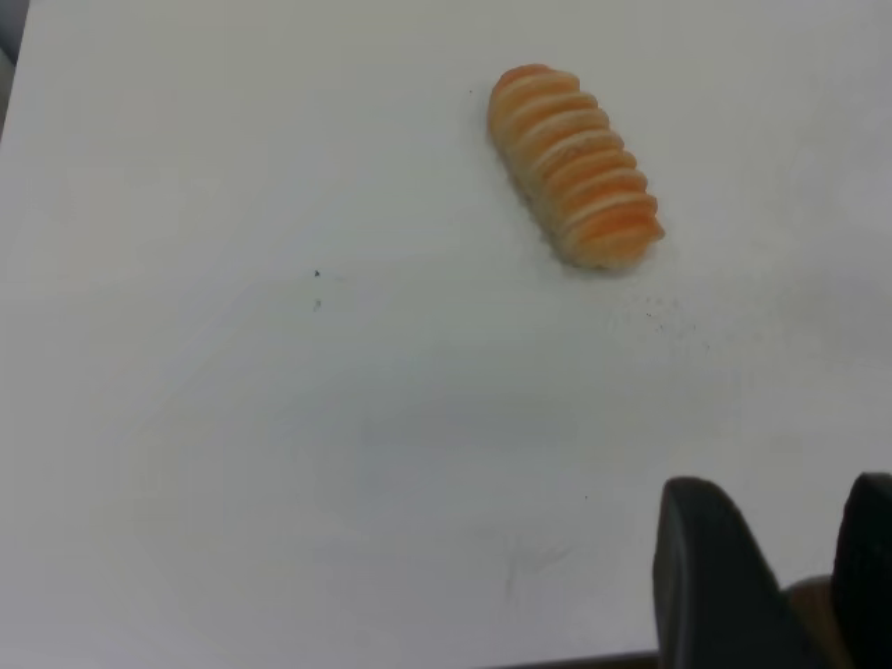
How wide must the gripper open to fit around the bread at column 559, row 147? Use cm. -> 5.9 centimeters wide.
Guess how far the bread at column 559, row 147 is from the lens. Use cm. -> Approximately 46.4 centimeters.
